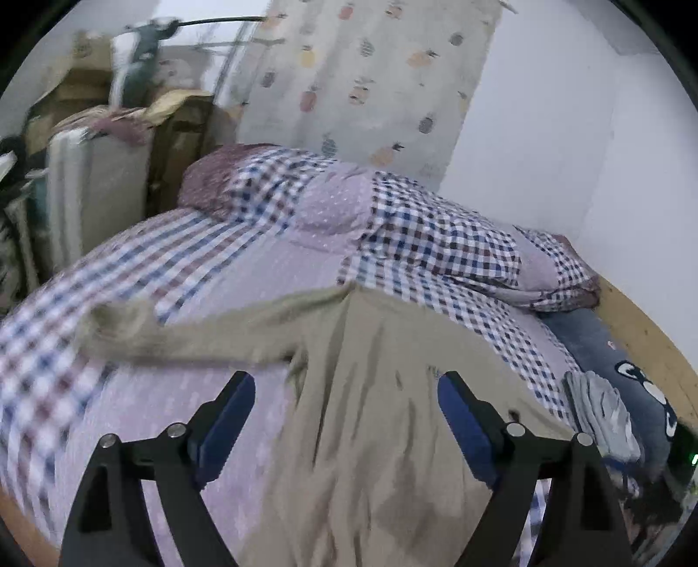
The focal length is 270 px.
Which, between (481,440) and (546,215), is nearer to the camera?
(481,440)

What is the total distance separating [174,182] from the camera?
93.0 centimetres

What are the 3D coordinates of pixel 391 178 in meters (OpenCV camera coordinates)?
(0.179, -0.471, 0.921)

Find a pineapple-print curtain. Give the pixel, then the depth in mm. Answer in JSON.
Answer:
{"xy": [371, 82], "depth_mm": 938}

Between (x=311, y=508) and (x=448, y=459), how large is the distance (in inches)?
7.61

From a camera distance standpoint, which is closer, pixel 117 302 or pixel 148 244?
pixel 117 302

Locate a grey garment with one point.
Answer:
(602, 409)

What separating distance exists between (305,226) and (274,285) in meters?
0.314

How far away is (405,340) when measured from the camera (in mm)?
521

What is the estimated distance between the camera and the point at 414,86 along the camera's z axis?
93.2 centimetres

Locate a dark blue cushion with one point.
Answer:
(611, 349)

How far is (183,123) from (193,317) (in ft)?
3.387

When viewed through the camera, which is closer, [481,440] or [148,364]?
[481,440]

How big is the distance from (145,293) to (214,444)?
0.429m

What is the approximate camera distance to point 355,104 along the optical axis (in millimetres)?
1004

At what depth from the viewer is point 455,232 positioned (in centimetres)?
85.1

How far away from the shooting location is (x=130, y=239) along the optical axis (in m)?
0.455

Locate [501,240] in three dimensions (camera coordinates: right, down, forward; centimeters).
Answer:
(61.8, -25.0, 90.5)

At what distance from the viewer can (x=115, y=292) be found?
13.14 inches

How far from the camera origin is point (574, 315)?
0.938 meters

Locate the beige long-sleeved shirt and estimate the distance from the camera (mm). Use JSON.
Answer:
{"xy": [361, 392], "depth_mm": 364}
